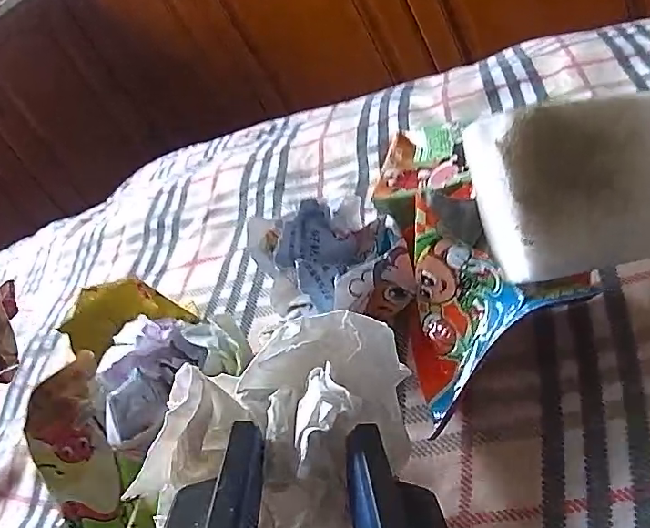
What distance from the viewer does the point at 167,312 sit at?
9.27 inches

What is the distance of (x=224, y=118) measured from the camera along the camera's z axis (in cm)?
121.9

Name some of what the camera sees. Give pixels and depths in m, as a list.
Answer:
- crumpled white tissue (329,379): 0.126 m
- yellow wrapper (79,423): 0.189 m
- white sponge block (598,177): 0.133 m
- cartoon wrapper (432,287): 0.168 m

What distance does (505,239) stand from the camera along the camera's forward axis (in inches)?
5.52

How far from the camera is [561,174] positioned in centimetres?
13.3

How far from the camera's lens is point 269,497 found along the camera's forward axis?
4.64 inches

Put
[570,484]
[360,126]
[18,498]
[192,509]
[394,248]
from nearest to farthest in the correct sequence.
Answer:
1. [192,509]
2. [570,484]
3. [394,248]
4. [18,498]
5. [360,126]

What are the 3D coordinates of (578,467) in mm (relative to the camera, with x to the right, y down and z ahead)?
(67, 52, 128)

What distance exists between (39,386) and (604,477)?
20.1 cm

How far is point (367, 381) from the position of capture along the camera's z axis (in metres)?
0.13

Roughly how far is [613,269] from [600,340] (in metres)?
0.03

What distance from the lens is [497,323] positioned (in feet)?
0.48

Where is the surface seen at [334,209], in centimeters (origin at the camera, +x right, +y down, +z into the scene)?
(0.3, -1.9, 19.8)

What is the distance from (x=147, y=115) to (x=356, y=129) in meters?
1.18

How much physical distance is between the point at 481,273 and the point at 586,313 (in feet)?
0.13

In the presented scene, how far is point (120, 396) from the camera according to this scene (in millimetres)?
158

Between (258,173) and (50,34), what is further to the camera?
(50,34)

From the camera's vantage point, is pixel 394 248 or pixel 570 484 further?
pixel 394 248
